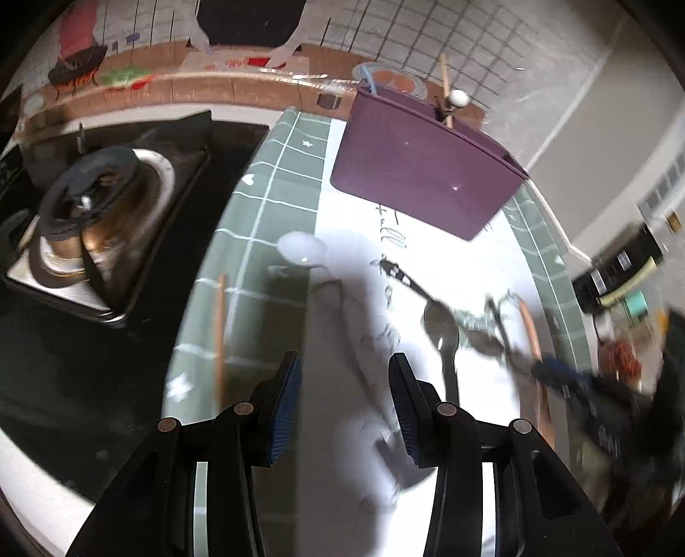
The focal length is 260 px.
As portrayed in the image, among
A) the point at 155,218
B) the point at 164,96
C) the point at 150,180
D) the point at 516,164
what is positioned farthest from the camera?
the point at 164,96

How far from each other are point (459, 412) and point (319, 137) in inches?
13.43

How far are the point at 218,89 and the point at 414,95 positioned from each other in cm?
30.3

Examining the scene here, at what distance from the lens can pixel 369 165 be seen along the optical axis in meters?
0.227

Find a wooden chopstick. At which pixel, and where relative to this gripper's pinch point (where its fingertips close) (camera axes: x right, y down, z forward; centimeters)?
[219,334], offset (-7.7, -0.7, 1.9)

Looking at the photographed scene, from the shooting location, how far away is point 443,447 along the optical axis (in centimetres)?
6.3

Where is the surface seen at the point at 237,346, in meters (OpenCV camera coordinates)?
(-0.066, 0.035, 0.152)

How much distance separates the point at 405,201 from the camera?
0.834 ft

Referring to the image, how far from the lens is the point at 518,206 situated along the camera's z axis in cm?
38.0

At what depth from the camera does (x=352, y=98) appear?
31.7 centimetres

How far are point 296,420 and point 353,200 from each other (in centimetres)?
20.6

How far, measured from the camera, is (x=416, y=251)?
24.6cm

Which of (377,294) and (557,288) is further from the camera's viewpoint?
(557,288)

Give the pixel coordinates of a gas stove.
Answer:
(99, 223)

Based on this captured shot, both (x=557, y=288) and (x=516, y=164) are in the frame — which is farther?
(x=557, y=288)

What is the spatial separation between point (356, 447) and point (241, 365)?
8.7 centimetres

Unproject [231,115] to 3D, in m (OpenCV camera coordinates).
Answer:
(-0.159, -0.246, 0.288)

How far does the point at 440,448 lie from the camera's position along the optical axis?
0.064 meters

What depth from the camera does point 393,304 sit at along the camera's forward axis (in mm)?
206
